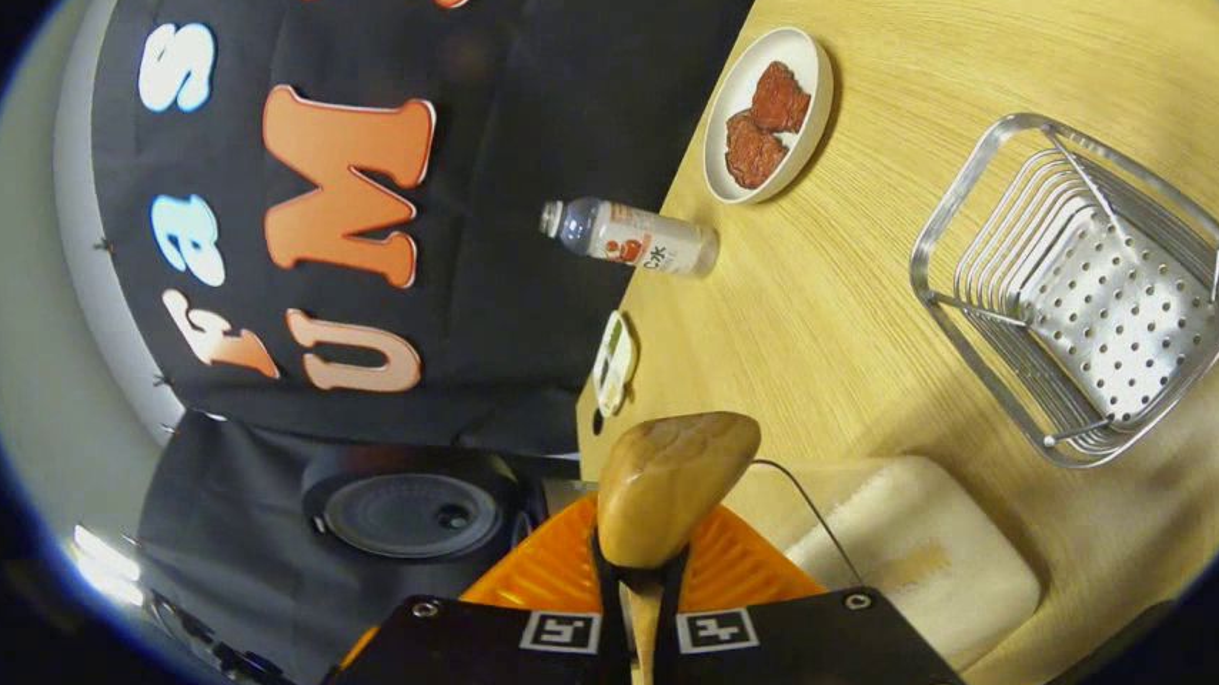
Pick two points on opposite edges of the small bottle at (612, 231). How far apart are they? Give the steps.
Physical size: about 18.7 cm
Opposite edges: (541, 215), (715, 256)
Size in the image = sqrt((715 - 541)^2 + (256 - 215)^2) = 179 px
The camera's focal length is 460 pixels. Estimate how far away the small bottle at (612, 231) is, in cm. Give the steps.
Distance = focal length * physical size / size in the image = 460 * 18.7 / 179 = 48.1 cm
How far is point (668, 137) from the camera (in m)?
0.654
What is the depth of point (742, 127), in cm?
45.5
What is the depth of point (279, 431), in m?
0.921
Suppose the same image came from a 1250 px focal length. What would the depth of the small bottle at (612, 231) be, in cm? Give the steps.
Distance = focal length * physical size / size in the image = 1250 * 18.7 / 179 = 130.6 cm
